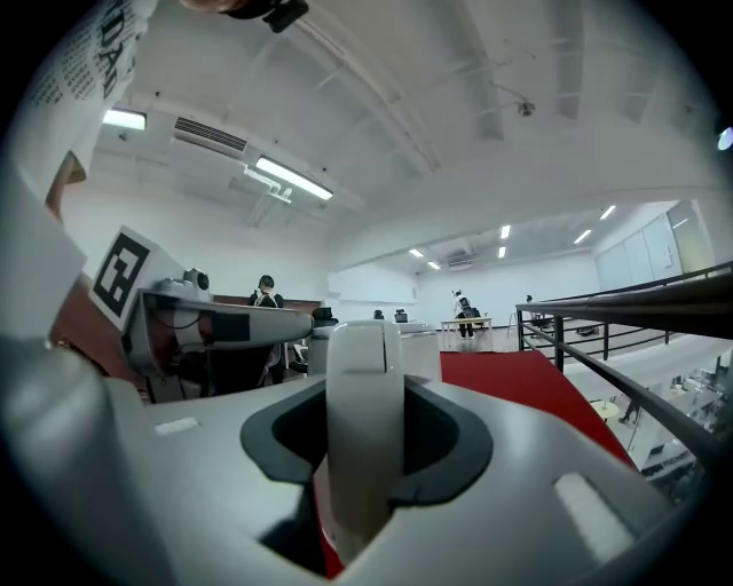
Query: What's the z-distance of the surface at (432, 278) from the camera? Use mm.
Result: 6069 mm.
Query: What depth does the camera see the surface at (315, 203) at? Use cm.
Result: 266.9 cm.
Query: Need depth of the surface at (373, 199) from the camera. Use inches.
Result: 122.4 in.
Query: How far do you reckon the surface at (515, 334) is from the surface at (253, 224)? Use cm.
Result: 679.6 cm.
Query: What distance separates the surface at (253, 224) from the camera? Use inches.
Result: 101.7 in.
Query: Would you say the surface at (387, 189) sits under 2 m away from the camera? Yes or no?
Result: No.
